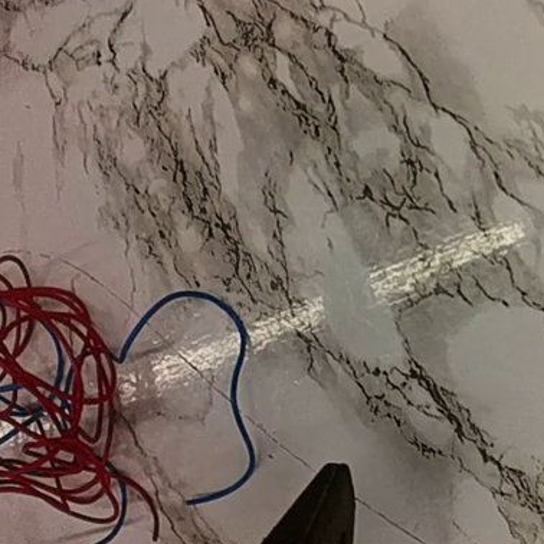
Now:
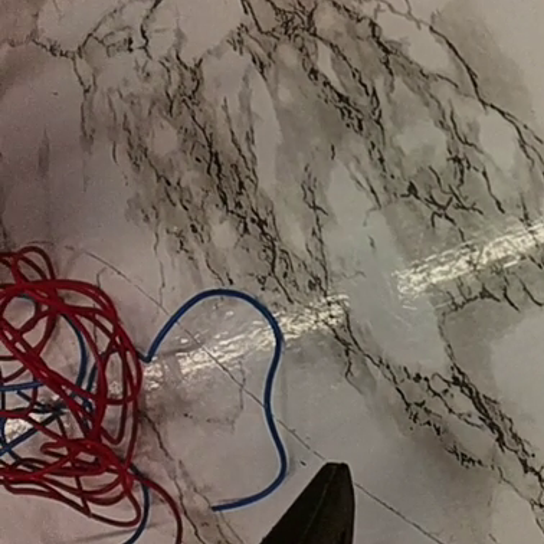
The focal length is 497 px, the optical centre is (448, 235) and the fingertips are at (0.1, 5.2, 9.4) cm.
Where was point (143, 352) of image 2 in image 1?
[116, 353]
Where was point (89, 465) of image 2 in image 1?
[69, 465]
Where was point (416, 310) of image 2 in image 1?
[373, 306]
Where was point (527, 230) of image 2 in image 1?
[479, 228]
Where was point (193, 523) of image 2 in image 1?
[169, 518]
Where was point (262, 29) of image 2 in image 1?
[223, 41]
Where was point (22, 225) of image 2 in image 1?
out of view
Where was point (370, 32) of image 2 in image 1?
[326, 41]
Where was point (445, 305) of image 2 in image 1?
[401, 302]
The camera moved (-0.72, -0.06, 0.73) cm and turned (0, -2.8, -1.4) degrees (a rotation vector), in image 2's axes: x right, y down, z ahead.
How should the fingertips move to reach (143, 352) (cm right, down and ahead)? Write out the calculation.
Match in image 1: (116, 353)
Lens distortion: too large to triangulate
Estimated depth: about 14.1 cm
Right of the camera: about -10.1 cm
Down from the camera: about 3.9 cm
Offset = (right, down, depth) - fingertips = (-10.1, 3.9, 14.1) - (0.1, 5.2, 9.4) = (-10.2, -1.3, 4.7) cm
If I closed now, would that point be between the fingertips? no
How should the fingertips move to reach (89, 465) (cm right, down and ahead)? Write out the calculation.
Match in image 1: (69, 465)
Lens distortion: too large to triangulate
Estimated depth: about 12.7 cm
Right of the camera: about -12.3 cm
Down from the camera: about 7.9 cm
Offset = (right, down, depth) - fingertips = (-12.3, 7.9, 12.7) - (0.1, 5.2, 9.4) = (-12.4, 2.7, 3.3) cm
If I closed now, would that point be between the fingertips? no
